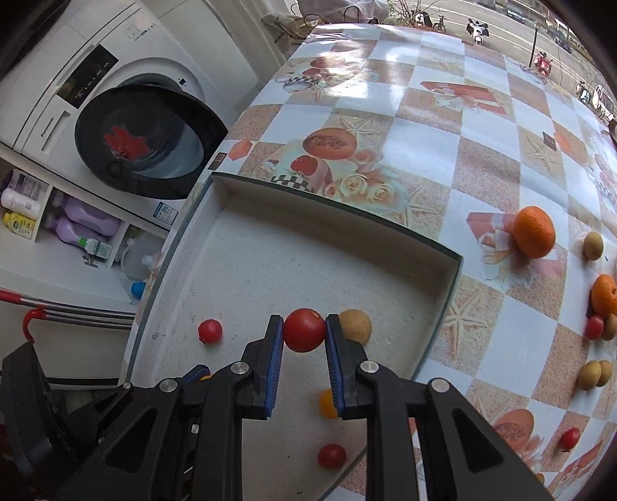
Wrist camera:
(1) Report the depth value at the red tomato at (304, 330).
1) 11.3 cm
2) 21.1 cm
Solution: 1
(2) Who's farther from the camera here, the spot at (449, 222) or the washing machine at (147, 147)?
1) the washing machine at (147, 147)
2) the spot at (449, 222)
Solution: 1
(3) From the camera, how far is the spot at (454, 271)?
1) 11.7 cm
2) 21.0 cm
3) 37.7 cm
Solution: 1
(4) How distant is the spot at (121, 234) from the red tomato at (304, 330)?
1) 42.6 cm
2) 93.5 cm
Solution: 2
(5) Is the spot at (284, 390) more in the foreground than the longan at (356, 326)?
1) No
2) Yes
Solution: 1
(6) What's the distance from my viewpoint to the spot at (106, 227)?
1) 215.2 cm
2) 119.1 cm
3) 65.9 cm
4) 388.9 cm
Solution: 3
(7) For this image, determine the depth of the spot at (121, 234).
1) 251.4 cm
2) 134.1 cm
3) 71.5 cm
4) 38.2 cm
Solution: 3
